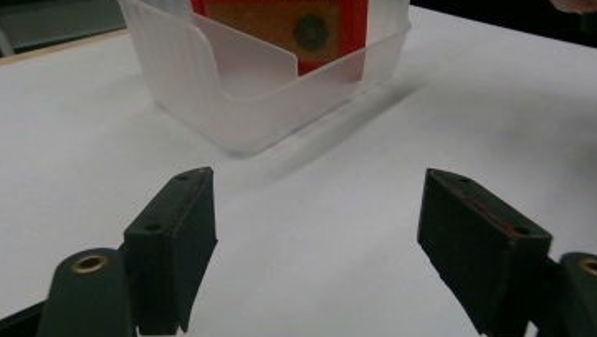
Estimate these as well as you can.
Prompt: Looking at this photo, is pixel x=455, y=106 or pixel x=78, y=194 farther from where the picture was taken?
Response: I think pixel x=455, y=106.

Prompt: Which is farther from the spot the photo was taken from, pixel x=487, y=109 or pixel x=508, y=263?
Response: Pixel x=487, y=109, I'd say.

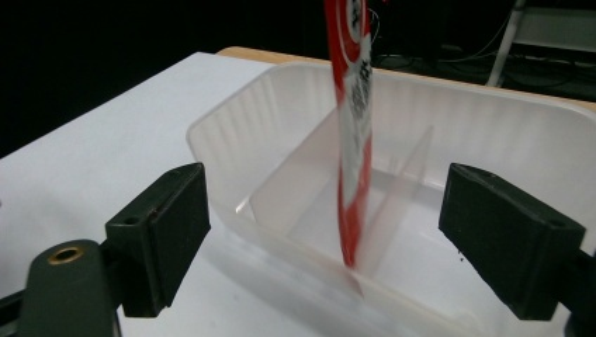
Prompt: Looking at this photo, is pixel x=186, y=186 or pixel x=428, y=124 farther from where the picture was taken?
Response: I think pixel x=428, y=124.

Prompt: Which is farther from the spot the photo was taken from, pixel x=540, y=58 or pixel x=588, y=104?
Response: Pixel x=540, y=58, I'd say.

